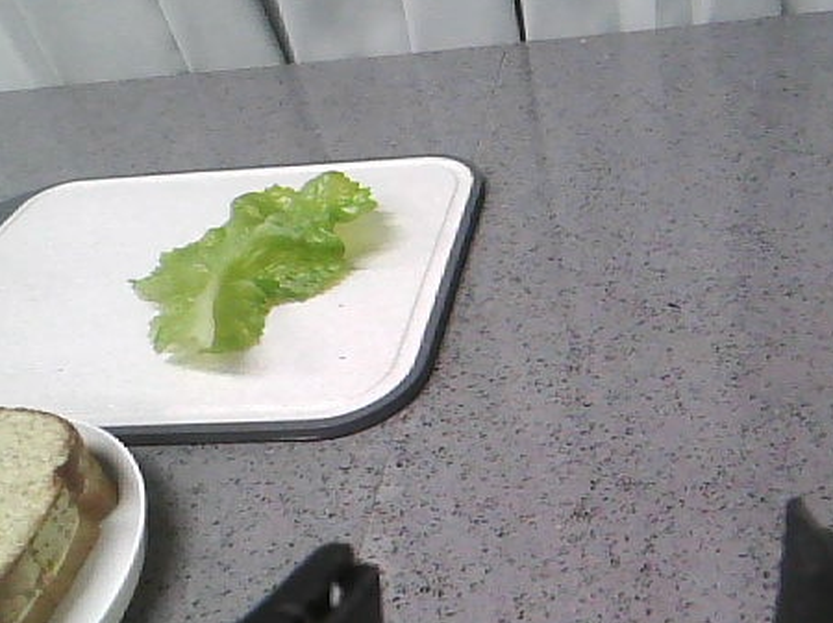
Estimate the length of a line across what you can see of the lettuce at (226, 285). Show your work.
Physical size ~ 14.2 cm
Endpoints: (151, 343), (357, 185)
Size in the image = sqrt((357 - 151)**2 + (343 - 185)**2) = 260 px
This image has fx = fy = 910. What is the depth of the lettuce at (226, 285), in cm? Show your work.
Distance = focal length * physical size / size in the image = 910 * 14.2 / 260 = 49.7 cm
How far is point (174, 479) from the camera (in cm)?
39.0
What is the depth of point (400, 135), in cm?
62.0
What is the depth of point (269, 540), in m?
0.357
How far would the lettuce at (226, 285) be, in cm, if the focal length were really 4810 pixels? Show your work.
Distance = focal length * physical size / size in the image = 4810 * 14.2 / 260 = 262.7 cm
